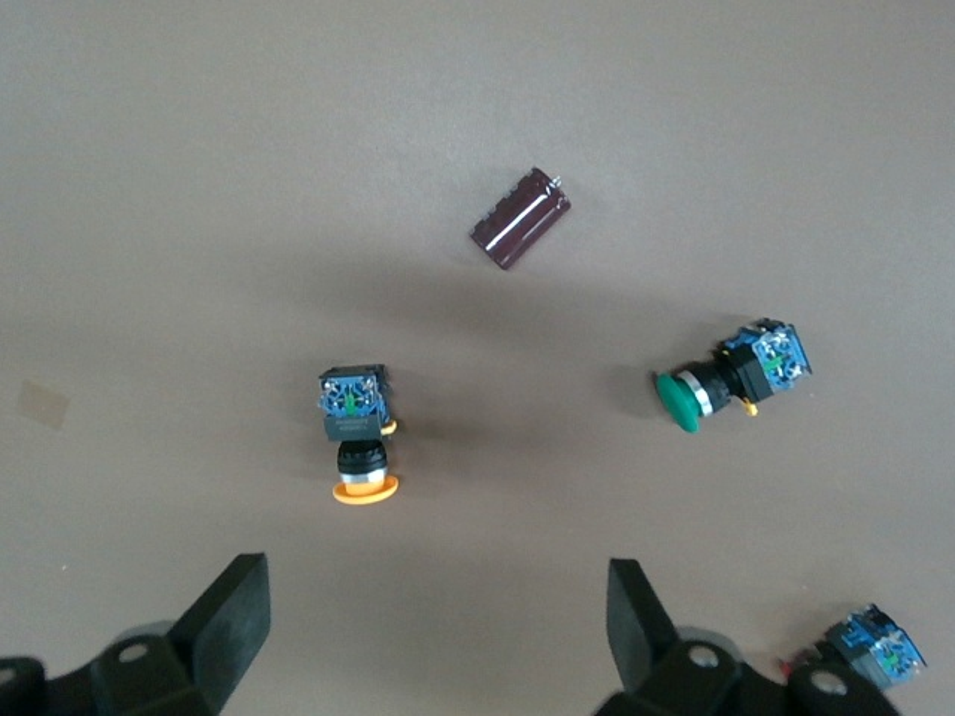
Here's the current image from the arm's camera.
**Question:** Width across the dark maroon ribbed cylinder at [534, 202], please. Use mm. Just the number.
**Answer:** 28

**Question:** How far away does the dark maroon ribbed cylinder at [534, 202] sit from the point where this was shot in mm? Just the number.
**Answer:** 305

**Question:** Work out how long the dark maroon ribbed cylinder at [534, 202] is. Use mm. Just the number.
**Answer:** 54

